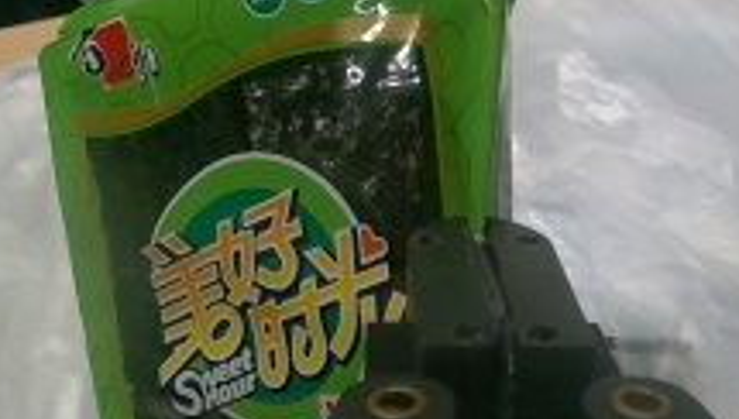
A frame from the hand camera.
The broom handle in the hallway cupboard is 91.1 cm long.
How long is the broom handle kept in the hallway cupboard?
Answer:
The broom handle is 91.1 cm long.
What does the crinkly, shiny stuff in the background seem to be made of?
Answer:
It looks like thin, translucent plastic.
Give the depth of point x=139, y=39 relative to the camera. Give it in centimeters. Roughly is fine. Number only.
Answer:
14
What depth would a depth sensor at the camera report for point x=613, y=80 (centimeters)? Roughly is fine. Number only.
Answer:
23
Of the spot at x=273, y=211 and point x=682, y=204, which has the smaller depth?
Answer:
spot at x=273, y=211
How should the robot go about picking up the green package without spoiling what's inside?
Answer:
Grip it gently near an edge, since squeezing too hard could crush the contents.
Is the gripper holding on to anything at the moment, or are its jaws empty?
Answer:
Nothing, its jaws look closed and empty
